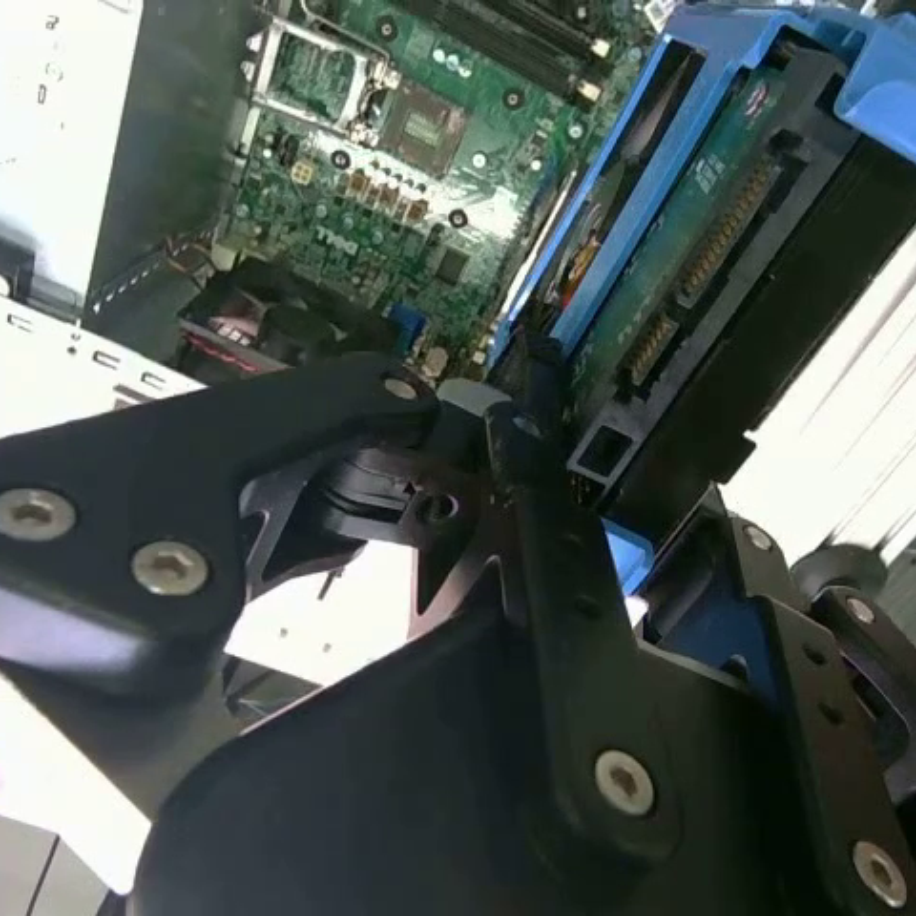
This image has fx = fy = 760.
How far should the jaws open to grab the processor chip seen at (426,124)?
Answer:
In reality, the processor chip seen at (426,124) is 40 millimeters wide.
Estimate the camera's range to the processor chip seen at (426,124).
Answer:
The depth at the processor chip seen at (426,124) is 423 millimeters.
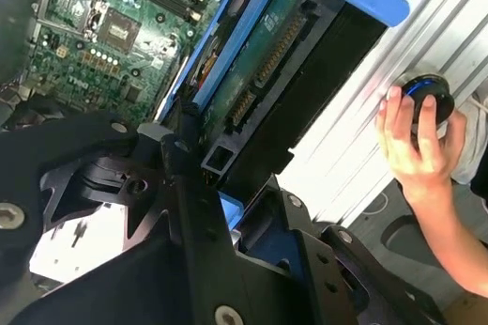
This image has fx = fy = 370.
Estimate the camera's range to the processor chip seen at (118,30).
Answer:
The depth at the processor chip seen at (118,30) is 441 millimeters.
